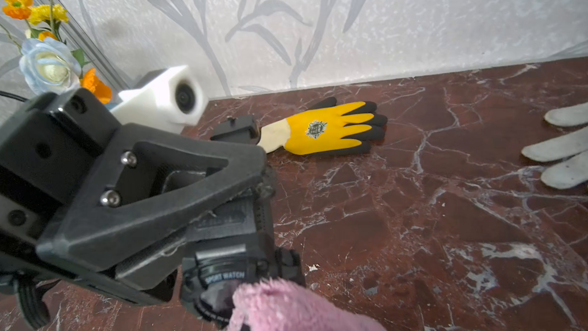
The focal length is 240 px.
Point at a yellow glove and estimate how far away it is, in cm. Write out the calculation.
Location: (330, 129)
Edge pixels: (264, 126), (384, 125)
Span in the image = sqrt((384 - 264)**2 + (126 - 125)**2) = 120 px
Actual span ~ 22.9 cm
Distance = focal length * actual span / span in the image = 240 * 22.9 / 120 = 45.8 cm
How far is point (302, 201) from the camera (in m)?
0.406
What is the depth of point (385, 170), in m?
0.385
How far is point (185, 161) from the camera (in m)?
0.116
